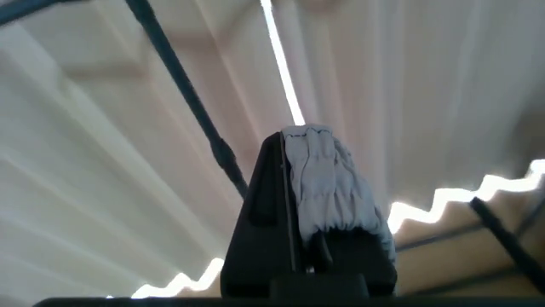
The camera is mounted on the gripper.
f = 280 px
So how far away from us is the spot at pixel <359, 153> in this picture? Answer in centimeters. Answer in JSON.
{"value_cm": 85.4}

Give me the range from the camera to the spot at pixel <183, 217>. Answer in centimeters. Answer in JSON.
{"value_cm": 93.2}

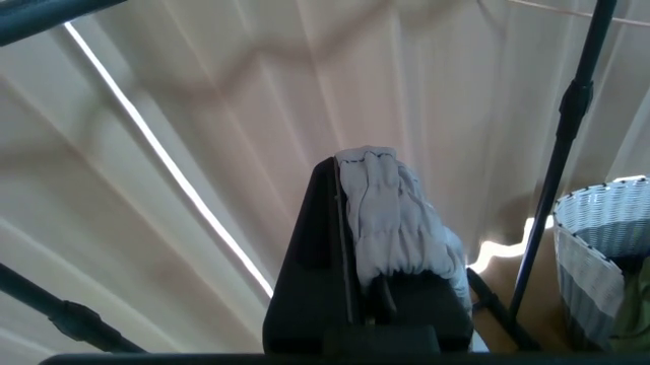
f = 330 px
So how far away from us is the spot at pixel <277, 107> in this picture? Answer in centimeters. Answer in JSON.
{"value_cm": 51.0}

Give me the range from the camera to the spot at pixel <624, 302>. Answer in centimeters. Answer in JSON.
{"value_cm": 58.2}

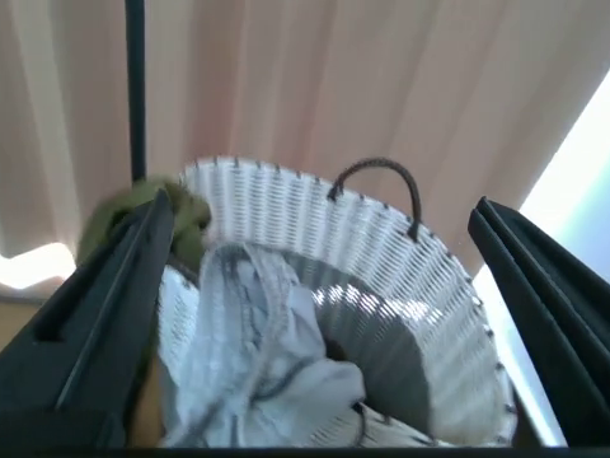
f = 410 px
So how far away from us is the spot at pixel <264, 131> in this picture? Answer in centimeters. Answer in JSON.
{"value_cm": 87.9}

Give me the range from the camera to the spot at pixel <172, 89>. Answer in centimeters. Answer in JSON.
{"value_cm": 78.7}

